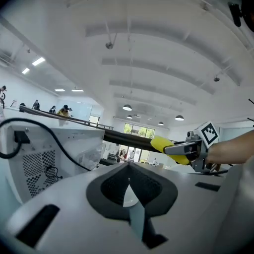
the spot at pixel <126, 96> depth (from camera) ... 520.2 cm
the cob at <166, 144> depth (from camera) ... 22.6 cm
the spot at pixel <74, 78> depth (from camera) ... 175.4 cm
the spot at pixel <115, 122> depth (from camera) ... 679.5 cm
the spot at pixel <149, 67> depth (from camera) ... 247.1 cm
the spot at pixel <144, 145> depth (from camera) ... 46.4 cm
